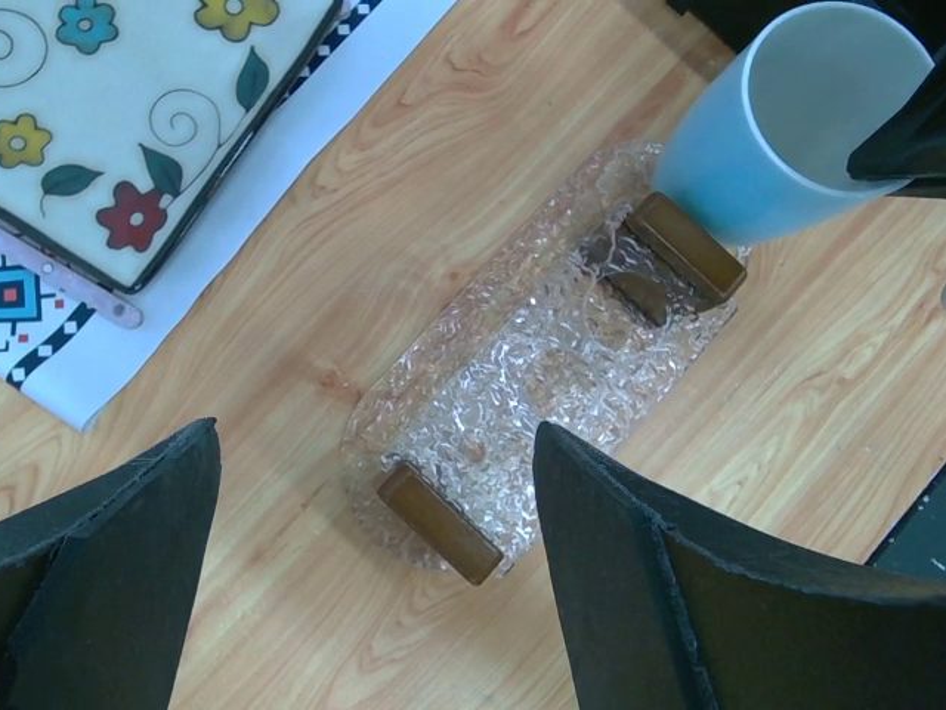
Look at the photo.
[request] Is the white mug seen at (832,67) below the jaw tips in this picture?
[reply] no
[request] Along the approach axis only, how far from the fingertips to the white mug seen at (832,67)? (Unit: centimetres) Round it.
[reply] 19 cm
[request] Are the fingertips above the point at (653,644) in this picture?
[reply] yes
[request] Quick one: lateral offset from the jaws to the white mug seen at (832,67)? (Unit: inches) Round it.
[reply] right: 8 in
